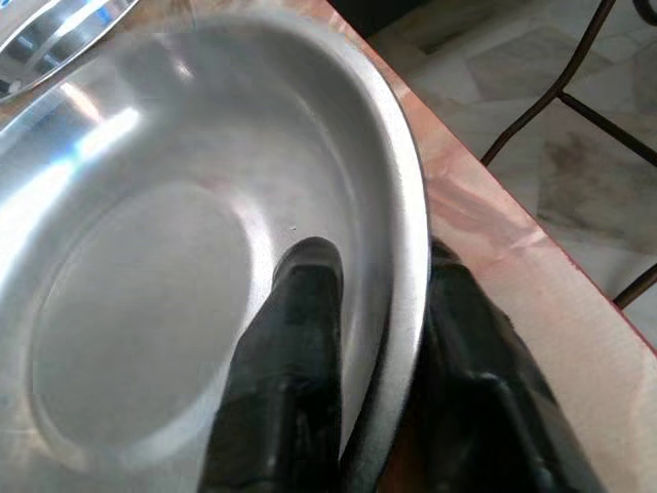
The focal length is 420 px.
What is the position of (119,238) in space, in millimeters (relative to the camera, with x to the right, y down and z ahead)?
(-82, -1, 161)

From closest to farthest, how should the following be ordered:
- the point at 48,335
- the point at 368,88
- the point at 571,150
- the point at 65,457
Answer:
the point at 368,88, the point at 65,457, the point at 48,335, the point at 571,150

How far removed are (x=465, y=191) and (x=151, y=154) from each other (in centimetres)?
12.3

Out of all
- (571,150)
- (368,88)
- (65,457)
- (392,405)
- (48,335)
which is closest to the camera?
(392,405)

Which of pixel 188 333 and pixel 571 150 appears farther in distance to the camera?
pixel 571 150

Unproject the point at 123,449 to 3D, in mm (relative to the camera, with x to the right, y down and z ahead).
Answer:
(-57, 57, 113)

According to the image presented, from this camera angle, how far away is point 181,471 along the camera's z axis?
0.10m

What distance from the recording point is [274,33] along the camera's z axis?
121 millimetres

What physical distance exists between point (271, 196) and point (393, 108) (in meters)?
0.06

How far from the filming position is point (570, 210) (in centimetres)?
83.5

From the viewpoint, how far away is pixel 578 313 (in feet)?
0.28

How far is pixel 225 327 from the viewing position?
0.12 m

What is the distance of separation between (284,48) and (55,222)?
123 mm

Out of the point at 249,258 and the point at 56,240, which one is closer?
the point at 249,258

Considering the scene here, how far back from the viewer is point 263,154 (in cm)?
13.8

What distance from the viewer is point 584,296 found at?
3.42 inches

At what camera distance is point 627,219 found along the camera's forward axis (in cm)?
80.2

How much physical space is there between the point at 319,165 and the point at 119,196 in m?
0.10

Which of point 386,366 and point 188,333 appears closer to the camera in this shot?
point 386,366

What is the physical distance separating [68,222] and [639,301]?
88.6cm

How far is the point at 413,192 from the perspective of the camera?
0.08m

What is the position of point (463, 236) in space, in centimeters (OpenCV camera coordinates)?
(3.4, -0.1, 10.4)

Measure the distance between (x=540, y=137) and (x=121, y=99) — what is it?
914mm
